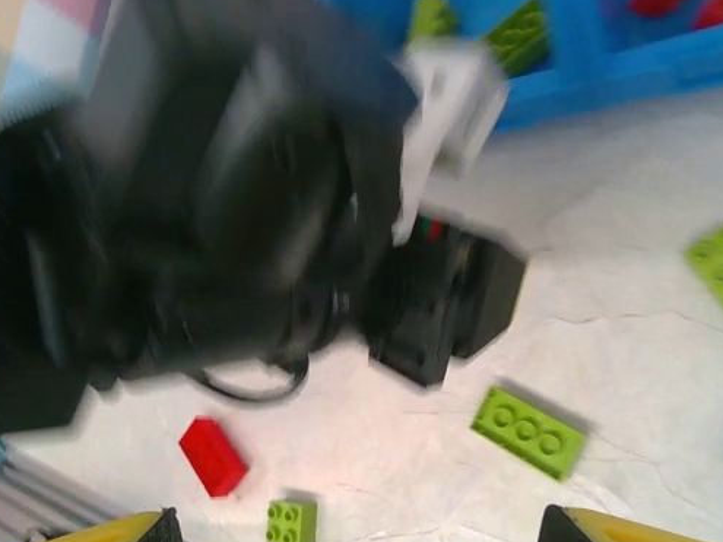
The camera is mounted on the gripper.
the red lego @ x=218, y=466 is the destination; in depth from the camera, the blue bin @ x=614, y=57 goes farther
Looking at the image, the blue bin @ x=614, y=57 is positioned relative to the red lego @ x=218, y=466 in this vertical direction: up.
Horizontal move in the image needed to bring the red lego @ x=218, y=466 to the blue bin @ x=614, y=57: right.
